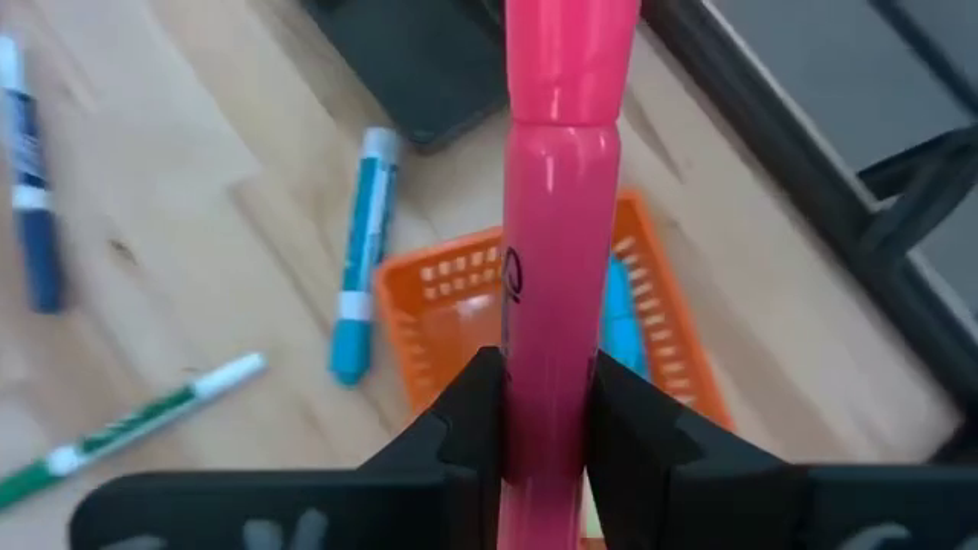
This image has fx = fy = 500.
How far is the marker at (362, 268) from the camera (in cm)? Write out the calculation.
Physical span ~ 12.1 cm
Endpoints: (346, 384), (382, 128)
Span in the image = sqrt((382 - 346)**2 + (384 - 128)**2) = 259 px
Distance from the camera = focal length * physical span / span in the image = 500 * 12.1 / 259 = 23.4 cm
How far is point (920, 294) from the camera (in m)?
0.254
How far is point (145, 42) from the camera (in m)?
0.251
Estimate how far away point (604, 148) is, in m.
0.069
